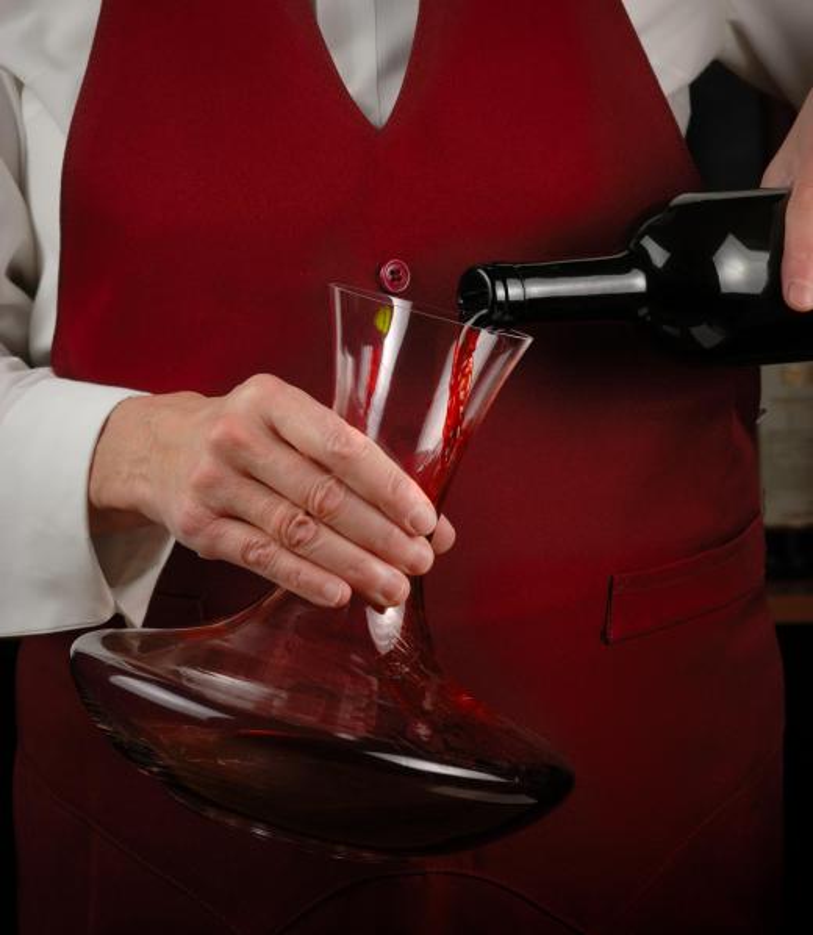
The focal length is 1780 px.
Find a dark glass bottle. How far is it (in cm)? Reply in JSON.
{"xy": [668, 283], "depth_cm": 81.2}
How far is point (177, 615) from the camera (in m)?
0.871
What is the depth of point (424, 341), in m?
0.667
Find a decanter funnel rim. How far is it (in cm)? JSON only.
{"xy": [430, 311], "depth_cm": 74.6}
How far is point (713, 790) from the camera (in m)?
0.934
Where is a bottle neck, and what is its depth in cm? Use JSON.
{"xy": [555, 290], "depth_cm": 77.6}
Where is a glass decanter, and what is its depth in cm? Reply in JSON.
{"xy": [349, 666], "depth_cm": 67.2}
